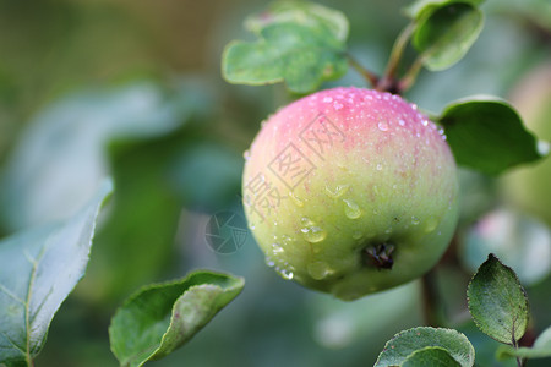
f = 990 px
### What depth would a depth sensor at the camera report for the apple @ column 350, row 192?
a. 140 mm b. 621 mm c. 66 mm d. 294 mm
d

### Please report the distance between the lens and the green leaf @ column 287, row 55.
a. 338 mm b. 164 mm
a

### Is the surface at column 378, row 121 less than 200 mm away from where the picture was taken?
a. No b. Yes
a

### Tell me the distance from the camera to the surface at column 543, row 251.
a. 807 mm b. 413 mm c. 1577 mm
b

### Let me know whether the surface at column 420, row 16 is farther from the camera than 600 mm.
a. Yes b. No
b

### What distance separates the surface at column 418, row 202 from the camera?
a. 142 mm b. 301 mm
b

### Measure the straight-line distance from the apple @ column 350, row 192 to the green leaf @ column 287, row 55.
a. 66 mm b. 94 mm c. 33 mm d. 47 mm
a

